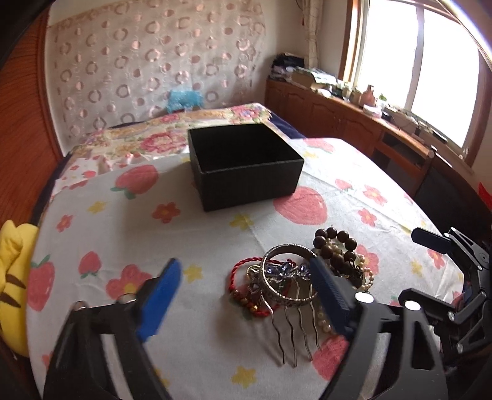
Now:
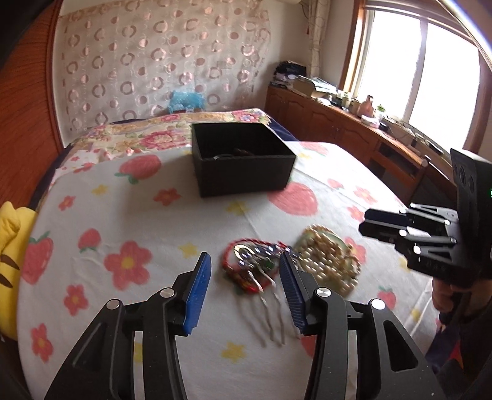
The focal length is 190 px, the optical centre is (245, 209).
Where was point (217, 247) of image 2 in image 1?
[222, 268]
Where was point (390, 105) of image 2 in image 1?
[391, 94]
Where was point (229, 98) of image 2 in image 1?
[228, 94]
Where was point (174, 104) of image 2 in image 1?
[172, 104]
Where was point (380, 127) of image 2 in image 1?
[382, 116]
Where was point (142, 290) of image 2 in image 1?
hidden
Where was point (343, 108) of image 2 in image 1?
[344, 98]
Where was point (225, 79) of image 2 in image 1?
[223, 75]
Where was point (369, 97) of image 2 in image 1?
[370, 86]
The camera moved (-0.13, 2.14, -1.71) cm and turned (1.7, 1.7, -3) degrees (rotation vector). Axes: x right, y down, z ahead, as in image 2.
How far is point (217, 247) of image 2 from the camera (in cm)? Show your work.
Match in image 1: (222, 268)
Lens distortion: small
Without the rotation = (222, 268) rotated by (-1.7, -1.7, 3) degrees = (213, 273)
Disparity in y = 273 - 247 = 26 px
Pixels from centre = 273 - 209 = 64 px
Depth = (focal length × move down - pixels from centre × move ahead) / disparity = (190 × 2.14 - 64 × (-1.71)) / 26 = (406.6 - (-109.44)) / 26 = 516.04 / 26 = 19.8 cm
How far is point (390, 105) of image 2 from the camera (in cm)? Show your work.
Match in image 1: (391, 94)
Lens distortion: too large to triangulate
Depth ≈ 118.9 cm
